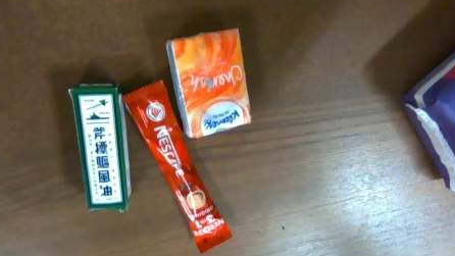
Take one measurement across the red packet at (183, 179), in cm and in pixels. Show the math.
Real size: about 15.4 cm
Endpoints: (142, 87), (213, 246)
Size in pixels = sqrt((213 - 142)^2 + (246 - 87)^2) = 174 px
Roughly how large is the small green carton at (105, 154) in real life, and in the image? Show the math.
Real size: about 9.5 cm
Endpoints: (94, 85), (114, 208)
Size in pixels = sqrt((114 - 94)^2 + (208 - 85)^2) = 125 px
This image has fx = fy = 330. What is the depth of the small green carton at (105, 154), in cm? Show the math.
Depth = focal length * real size / size in pixels = 330 * 9.5 / 125 = 25.1 cm
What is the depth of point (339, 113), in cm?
31.2
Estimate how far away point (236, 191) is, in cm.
31.2
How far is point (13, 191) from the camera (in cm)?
26.7
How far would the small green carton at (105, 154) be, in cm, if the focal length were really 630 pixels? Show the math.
Depth = focal length * real size / size in pixels = 630 * 9.5 / 125 = 47.9 cm
